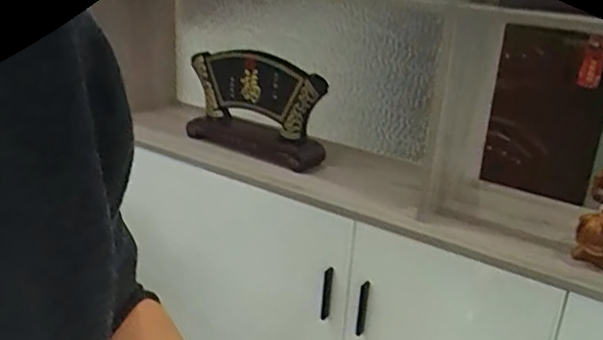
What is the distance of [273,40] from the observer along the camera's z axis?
1.402 meters

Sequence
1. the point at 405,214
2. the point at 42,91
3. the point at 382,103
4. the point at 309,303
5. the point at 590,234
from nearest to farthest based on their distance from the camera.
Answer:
the point at 42,91 < the point at 590,234 < the point at 405,214 < the point at 309,303 < the point at 382,103

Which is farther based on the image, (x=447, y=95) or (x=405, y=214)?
(x=405, y=214)

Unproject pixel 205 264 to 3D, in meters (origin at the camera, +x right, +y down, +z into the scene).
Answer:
(-0.210, 0.208, 1.293)

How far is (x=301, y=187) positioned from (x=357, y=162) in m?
0.224

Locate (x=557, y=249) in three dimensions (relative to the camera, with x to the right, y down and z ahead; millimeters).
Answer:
(403, 125, 927)

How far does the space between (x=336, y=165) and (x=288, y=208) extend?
214mm

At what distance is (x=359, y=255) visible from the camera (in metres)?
1.058

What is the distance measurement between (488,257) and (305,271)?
367 millimetres

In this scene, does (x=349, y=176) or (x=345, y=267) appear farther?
(x=349, y=176)

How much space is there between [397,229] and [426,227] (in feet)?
0.166

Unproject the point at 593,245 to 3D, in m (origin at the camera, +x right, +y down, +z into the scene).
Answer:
(0.436, 0.112, 0.878)

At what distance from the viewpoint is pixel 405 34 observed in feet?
3.858

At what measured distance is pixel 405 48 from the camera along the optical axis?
118.1 centimetres

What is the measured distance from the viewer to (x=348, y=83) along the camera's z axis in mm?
1328

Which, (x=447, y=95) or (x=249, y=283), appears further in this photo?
(x=249, y=283)

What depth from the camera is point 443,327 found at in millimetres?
1012

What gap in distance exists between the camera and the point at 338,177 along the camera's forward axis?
49.98 inches

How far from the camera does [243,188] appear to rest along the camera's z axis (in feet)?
4.068

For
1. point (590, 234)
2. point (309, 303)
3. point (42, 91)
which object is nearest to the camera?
point (42, 91)

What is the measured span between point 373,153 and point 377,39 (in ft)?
0.829

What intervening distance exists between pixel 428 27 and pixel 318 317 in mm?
595

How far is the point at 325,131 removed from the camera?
1.392m
